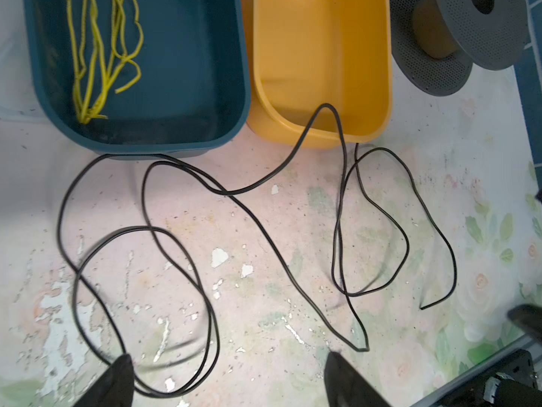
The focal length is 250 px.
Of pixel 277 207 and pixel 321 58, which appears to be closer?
pixel 277 207

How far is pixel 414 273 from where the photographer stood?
1.304 feet

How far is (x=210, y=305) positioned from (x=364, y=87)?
29.8 cm

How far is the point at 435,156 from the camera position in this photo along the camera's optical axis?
0.44 metres

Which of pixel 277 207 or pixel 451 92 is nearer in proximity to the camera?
pixel 277 207

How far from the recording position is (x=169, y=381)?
0.23m

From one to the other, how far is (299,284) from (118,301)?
20.0cm

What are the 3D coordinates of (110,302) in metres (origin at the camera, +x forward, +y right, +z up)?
(0.213, -0.152, -0.087)

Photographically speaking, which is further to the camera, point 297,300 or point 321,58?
point 321,58

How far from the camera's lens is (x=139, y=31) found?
0.25m

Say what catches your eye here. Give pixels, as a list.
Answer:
- cable [235, 195]

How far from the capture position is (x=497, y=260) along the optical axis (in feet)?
1.59

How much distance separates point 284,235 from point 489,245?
0.38 meters

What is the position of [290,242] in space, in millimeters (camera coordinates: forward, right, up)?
(309, 20, -45)

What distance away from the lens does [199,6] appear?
28.1 cm

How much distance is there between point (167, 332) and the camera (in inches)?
9.20

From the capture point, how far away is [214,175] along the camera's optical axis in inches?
10.78

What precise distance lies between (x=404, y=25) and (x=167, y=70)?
1.232ft
